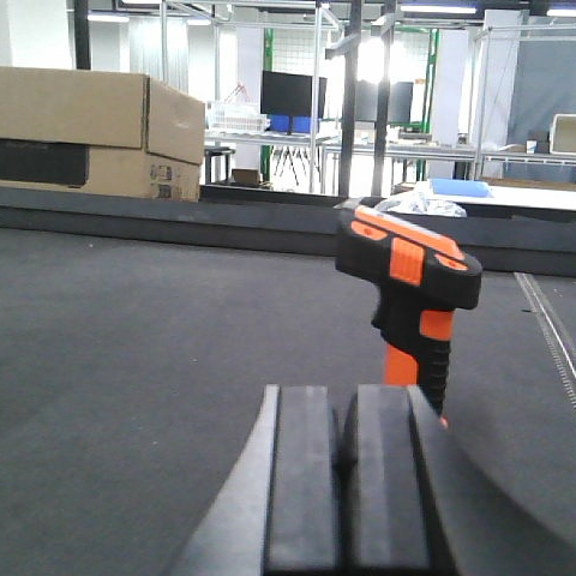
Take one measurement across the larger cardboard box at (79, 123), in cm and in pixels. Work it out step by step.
Real size ≈ 21.2 cm
Endpoints: (76, 189), (83, 71)
Apparent size = √((83 - 76)² + (189 - 71)²) = 118 px
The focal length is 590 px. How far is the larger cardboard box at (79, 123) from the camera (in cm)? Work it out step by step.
Depth = focal length · real size / apparent size = 590 · 21.2 / 118 = 106.0 cm
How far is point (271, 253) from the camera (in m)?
1.03
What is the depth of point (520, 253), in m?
0.97
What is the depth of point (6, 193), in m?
1.09
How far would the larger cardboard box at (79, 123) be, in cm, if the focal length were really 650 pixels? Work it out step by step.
Depth = focal length · real size / apparent size = 650 · 21.2 / 118 = 116.8 cm
